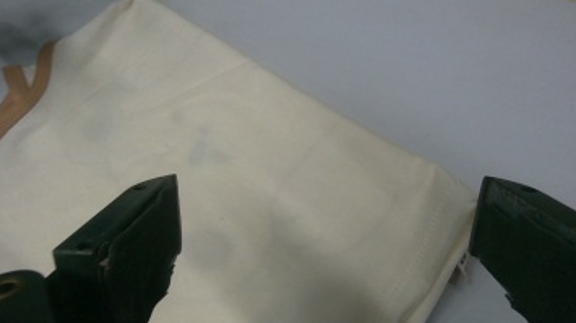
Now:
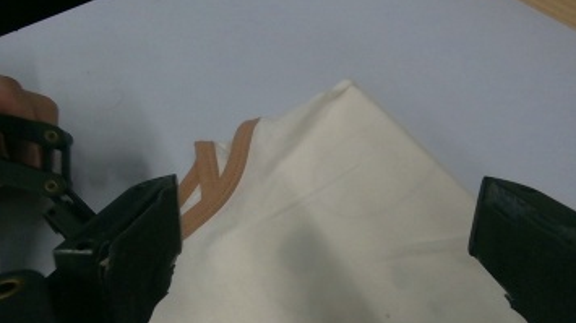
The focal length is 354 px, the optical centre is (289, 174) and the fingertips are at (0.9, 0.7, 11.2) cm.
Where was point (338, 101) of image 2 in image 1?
[131, 10]
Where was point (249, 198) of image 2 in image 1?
[55, 100]
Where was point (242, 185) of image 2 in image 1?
[49, 92]
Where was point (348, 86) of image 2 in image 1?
out of view
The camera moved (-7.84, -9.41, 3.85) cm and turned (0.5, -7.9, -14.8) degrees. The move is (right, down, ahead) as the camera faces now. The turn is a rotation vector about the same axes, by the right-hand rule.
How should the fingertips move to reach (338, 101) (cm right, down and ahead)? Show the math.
Same point in image 1: (131, 10)
Lens distortion: small
With the camera's turn undone = (131, 10) rotated by (-0.5, 7.9, 14.8) degrees = (230, -7)
Shift in x = 230 − 338 = -108 px
Pixels from centre = 230 − 289 = -59 px
Depth = (focal length × move right − pixels from centre × move ahead) ÷ shift = (354 × (-7.84) − (-59) × 3.85) ÷ (-108) = (-2775.36 − (-227.15)) ÷ (-108) = -2548.21 ÷ (-108) = 23.6 cm
Right of the camera = (x − centre x) × depth ÷ focal length = (338 − 289) × 23.6 ÷ 354 = 3.3 cm
Down from the camera = (y − centre y) × depth ÷ focal length = (101 − 174) × 23.6 ÷ 354 = -4.9 cm
Offset = (right, down, depth) − fingertips = (3.3, -4.9, 23.6) − (0.9, 0.7, 11.2) = (2.4, -5.6, 12.4) cm
Between the fingers? no
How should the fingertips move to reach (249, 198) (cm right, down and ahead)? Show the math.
Same point in image 1: (55, 100)
Lens distortion: small
With the camera's turn undone = (55, 100) rotated by (-0.5, 7.9, 14.8) degrees = (143, 61)
Shift in y = 61 − 198 = -137 px
Pixels from centre = 61 − 174 = -113 px
Depth = (focal length × move down − pixels from centre × move ahead) ÷ shift = (354 × (-9.41) − (-113) × 3.85) ÷ (-137) = (-3331.14 − (-435.05)) ÷ (-137) = -2896.09 ÷ (-137) = 21.1 cm
Right of the camera = (x − centre x) × depth ÷ focal length = (249 − 289) × 21.1 ÷ 354 = -2.4 cm
Down from the camera = (y − centre y) × depth ÷ focal length = (198 − 174) × 21.1 ÷ 354 = 1.4 cm
Offset = (right, down, depth) − fingertips = (-2.4, 1.4, 21.1) − (0.9, 0.7, 11.2) = (-3.3, 0.7, 9.9) cm
Between the fingers? no
